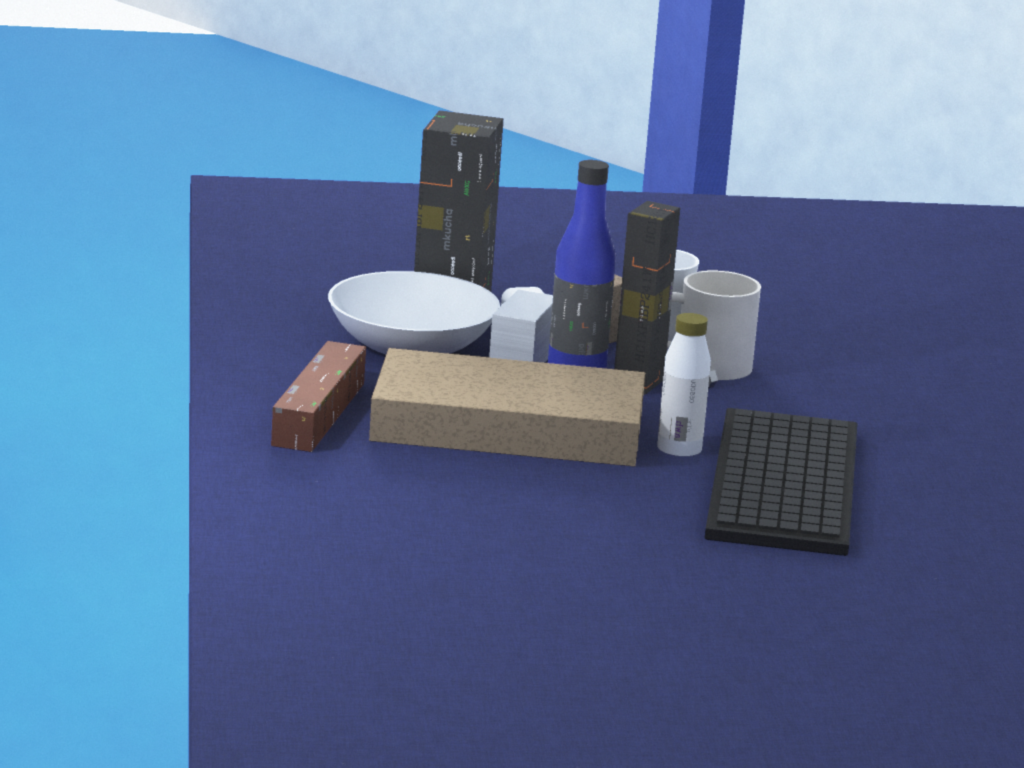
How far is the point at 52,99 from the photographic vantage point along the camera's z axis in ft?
23.07

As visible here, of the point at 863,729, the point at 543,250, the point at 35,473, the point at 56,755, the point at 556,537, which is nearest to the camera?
the point at 863,729

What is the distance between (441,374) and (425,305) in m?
0.26

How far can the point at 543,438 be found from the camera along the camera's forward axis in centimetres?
299.3

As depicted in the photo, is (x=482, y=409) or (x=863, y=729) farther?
(x=482, y=409)

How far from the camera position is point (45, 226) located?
6.22 m

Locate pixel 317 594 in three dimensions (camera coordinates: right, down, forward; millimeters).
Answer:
(-166, 180, 2684)

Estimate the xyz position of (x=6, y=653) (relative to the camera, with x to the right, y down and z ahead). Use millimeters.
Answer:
(-720, 384, 4477)

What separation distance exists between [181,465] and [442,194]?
1944 millimetres

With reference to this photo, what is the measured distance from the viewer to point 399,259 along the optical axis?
3508mm

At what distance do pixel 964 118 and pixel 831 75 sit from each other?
0.33m

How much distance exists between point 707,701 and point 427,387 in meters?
0.59

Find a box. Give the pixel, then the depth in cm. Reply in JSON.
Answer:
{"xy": [647, 291], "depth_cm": 313.6}

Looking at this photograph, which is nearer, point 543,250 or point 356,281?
point 356,281

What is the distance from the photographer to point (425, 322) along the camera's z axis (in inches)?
130.00

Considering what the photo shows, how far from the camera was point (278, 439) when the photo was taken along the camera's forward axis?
9.764 feet

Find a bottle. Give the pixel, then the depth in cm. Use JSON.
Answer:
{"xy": [584, 276], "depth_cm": 312.3}

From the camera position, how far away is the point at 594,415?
2.99 meters

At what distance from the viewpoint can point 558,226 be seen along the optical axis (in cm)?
365.6
